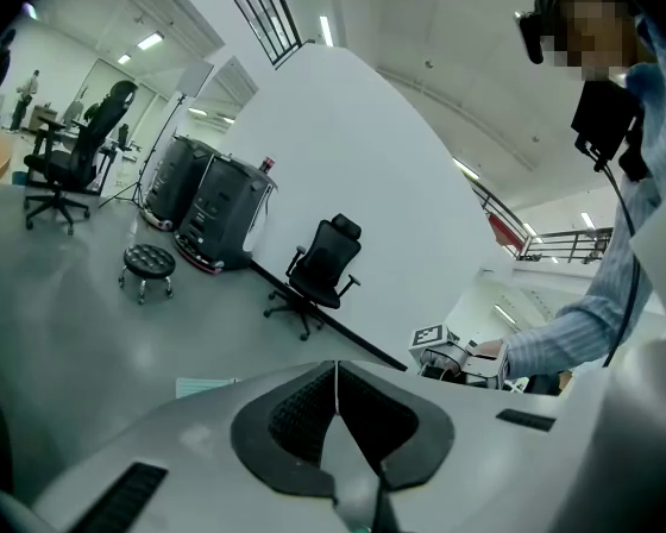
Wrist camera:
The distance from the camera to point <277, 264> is 211 cm.
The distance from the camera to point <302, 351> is 137 cm.
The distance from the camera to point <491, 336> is 496 cm.
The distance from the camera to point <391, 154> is 186 cm.
